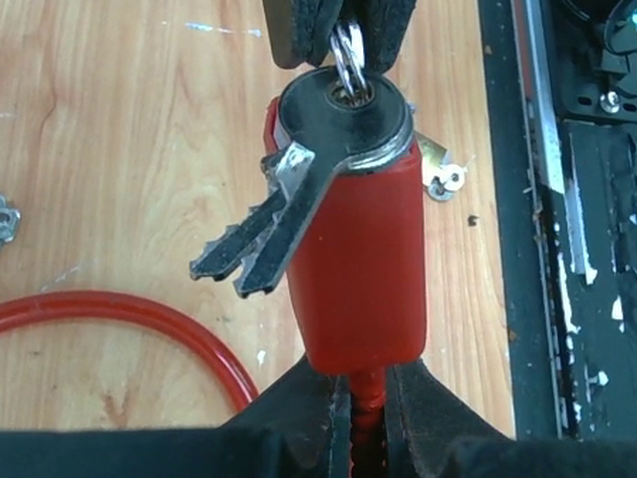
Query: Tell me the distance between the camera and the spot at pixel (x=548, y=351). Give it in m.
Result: 0.355 metres
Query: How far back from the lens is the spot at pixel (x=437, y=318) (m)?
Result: 0.333 metres
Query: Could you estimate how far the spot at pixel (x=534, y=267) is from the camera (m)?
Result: 0.371 metres
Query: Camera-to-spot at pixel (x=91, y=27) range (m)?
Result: 0.348 metres
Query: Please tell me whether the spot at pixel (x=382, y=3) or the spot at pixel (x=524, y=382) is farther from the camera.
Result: the spot at pixel (x=524, y=382)
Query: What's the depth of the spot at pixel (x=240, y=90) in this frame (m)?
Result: 0.353 metres
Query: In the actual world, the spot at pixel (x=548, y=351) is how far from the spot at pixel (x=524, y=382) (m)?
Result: 0.025 metres
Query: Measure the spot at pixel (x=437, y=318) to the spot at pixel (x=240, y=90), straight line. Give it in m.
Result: 0.169 metres
